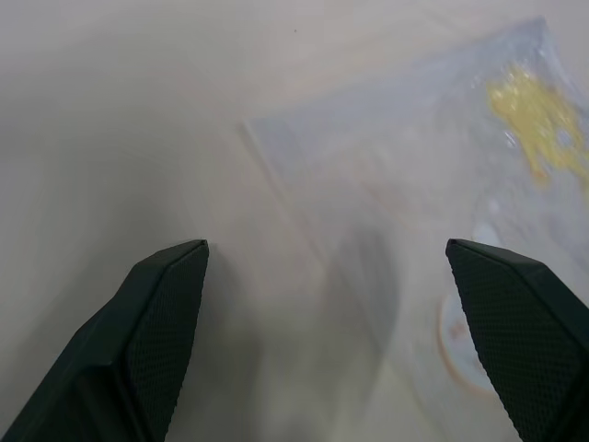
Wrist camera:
point column 221, row 171 z distance from camera (centimeters): 11.4
point column 309, row 273 z distance from camera (centimeters): 11.3
depth to point column 497, row 185 (centimeters): 15.5
estimated depth of point column 324, row 261 (centimeters): 11.6
